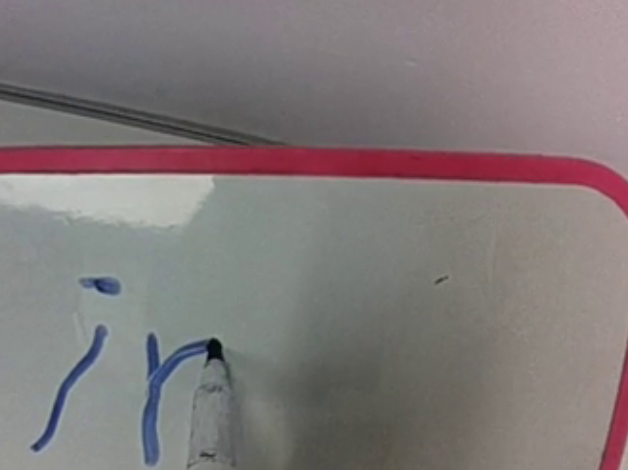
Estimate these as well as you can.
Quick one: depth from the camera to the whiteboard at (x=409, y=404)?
Approx. 14.2cm.
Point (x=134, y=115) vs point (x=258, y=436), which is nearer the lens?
Point (x=258, y=436).
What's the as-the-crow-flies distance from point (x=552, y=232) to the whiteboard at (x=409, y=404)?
Approx. 4.8cm.
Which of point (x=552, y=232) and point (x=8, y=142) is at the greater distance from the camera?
Point (x=8, y=142).
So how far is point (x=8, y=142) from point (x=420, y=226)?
Approx. 52.8cm.
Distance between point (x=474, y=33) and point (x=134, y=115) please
Approx. 33.1cm.
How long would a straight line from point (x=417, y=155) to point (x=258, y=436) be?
Approx. 7.0cm.
